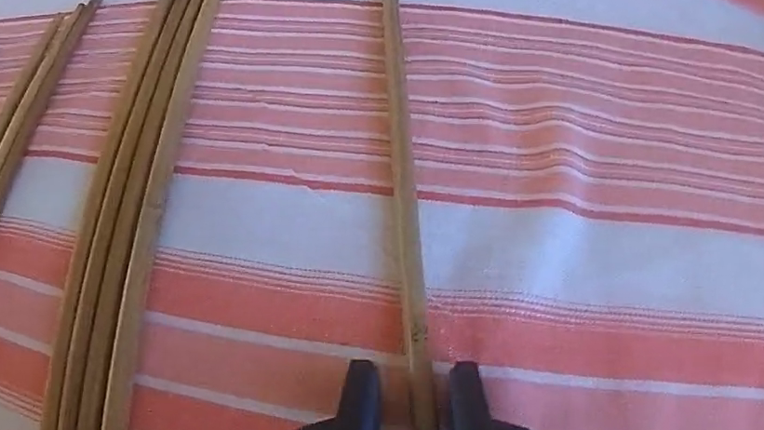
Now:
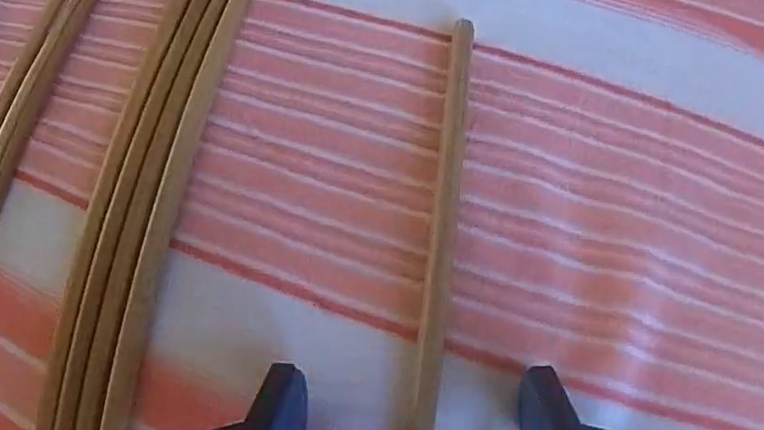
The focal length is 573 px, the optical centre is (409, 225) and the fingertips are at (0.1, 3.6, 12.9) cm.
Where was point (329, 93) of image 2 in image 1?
[293, 51]
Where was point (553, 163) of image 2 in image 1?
[478, 66]
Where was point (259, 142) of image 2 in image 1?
[240, 91]
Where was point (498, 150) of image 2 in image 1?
[432, 63]
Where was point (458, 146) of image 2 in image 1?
[400, 67]
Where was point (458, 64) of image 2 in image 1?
[390, 17]
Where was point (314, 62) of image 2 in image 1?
[277, 34]
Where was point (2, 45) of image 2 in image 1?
[0, 74]
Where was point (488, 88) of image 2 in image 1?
[417, 29]
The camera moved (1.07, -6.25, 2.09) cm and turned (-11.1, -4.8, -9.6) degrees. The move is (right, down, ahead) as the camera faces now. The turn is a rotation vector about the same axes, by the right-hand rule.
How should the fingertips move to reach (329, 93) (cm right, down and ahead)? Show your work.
Match in image 1: (293, 51)
Lens distortion: small
Corrected for the turn = (293, 51) rotated by (11.1, 4.8, 9.6) degrees = (377, -91)
Disparity in y = -91 - 93 = -184 px
Pixels from centre = -91 - 225 = -316 px
Depth = (focal length * move down - pixels from centre * move ahead) / disparity = (573 * (-6.25) - (-316) * 2.09) / (-184) = (-3581.25 - (-660.44)) / (-184) = -2920.81 / (-184) = 15.9 cm
Right of the camera: about -2.3 cm
Down from the camera: about -3.8 cm
From the fingertips = (right, down, depth) - fingertips = (-2.3, -3.8, 15.9) - (0.1, 3.6, 12.9) = (-2.4, -7.4, 3.0) cm
If I closed now, would that point be between the fingertips? no
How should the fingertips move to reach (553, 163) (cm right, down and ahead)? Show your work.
Match in image 1: (478, 66)
Lens distortion: small
Corrected for the turn = (478, 66) rotated by (11.1, 4.8, 9.6) degrees = (572, -46)
Disparity in y = -46 - 163 = -209 px
Pixels from centre = -46 - 225 = -271 px
Depth = (focal length * move down - pixels from centre * move ahead) / disparity = (573 * (-6.25) - (-271) * 2.09) / (-209) = (-3581.25 - (-566.39)) / (-209) = -3014.86 / (-209) = 14.4 cm
Right of the camera = (x - centre x) * depth / focal length = (553 - 409) * 14.4 / 573 = 3.6 cm
Down from the camera = (y - centre y) * depth / focal length = (163 - 225) * 14.4 / 573 = -1.6 cm
From the fingertips = (right, down, depth) - fingertips = (3.6, -1.6, 14.4) - (0.1, 3.6, 12.9) = (3.5, -5.2, 1.5) cm
If I closed now, would that point be between the fingertips? no
